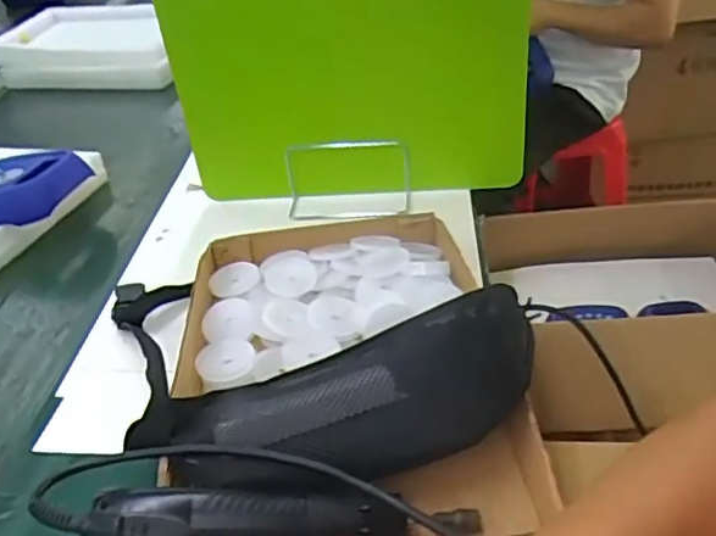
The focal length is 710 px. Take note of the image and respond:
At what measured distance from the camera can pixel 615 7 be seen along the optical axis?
131.9 cm

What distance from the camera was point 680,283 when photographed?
1465mm

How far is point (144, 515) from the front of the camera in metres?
0.436

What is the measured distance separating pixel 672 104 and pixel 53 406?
160.1 cm

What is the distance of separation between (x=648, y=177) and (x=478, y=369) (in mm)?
1534

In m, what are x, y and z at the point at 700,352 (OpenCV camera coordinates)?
(0.563, 0.139, 1.162)

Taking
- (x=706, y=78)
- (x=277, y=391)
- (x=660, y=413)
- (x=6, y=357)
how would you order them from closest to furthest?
(x=277, y=391) < (x=6, y=357) < (x=660, y=413) < (x=706, y=78)

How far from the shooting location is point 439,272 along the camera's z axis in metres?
0.663

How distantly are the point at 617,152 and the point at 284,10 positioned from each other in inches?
42.92

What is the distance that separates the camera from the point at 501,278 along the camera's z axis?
150.3 centimetres

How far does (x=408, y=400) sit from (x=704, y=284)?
1.152 meters

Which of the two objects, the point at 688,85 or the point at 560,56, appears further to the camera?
the point at 688,85

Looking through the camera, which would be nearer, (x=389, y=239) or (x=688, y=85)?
(x=389, y=239)

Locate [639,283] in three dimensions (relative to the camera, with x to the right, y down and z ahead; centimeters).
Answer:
(58.7, 3.2, 147.4)

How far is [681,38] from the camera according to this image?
155.6 cm

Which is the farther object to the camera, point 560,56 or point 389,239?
point 560,56

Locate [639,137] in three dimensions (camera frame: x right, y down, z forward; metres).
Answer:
(0.706, -0.329, 1.773)

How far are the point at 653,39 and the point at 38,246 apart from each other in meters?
1.156

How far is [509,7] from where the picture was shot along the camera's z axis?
79.2 cm

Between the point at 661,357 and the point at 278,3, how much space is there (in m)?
0.845

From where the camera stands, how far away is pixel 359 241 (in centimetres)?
73.1

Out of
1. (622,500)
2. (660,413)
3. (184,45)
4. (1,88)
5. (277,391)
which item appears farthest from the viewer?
(1,88)

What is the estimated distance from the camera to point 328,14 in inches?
28.49
